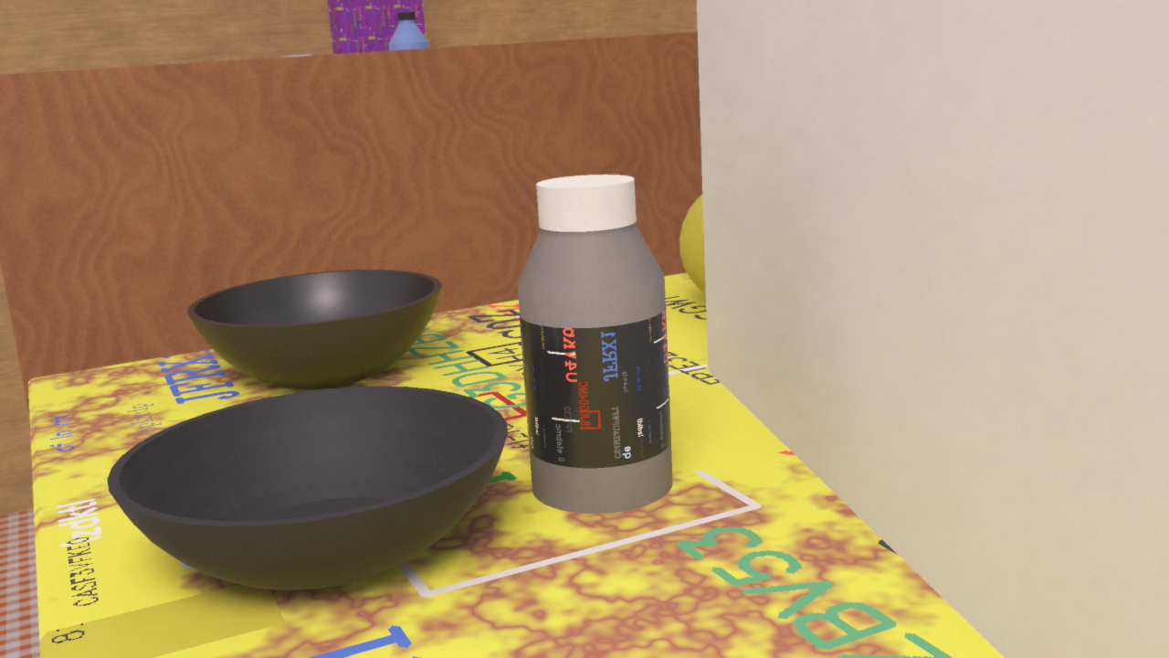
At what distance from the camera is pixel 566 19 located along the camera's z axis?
2.95 m

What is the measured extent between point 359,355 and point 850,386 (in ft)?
0.74

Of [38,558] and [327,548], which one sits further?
[38,558]

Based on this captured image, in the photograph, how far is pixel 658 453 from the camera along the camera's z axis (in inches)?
14.08

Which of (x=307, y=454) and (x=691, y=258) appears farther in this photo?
(x=691, y=258)

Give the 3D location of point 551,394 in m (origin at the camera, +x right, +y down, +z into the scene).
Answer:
(-0.010, 0.020, 0.348)

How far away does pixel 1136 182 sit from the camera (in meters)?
0.20

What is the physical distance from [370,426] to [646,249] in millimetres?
110

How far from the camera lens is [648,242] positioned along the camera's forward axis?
940 mm

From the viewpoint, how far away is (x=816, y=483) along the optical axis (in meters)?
0.37

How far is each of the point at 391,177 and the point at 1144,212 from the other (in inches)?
26.98

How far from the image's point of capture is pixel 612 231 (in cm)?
34.2

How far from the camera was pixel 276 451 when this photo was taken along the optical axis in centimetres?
37.2

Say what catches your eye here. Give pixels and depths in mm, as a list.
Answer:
- bottle [595,351]: 340 mm

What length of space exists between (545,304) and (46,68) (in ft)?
7.77

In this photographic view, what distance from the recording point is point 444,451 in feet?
1.19

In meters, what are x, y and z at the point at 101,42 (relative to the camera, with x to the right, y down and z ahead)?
(-1.018, -0.604, 2.411)
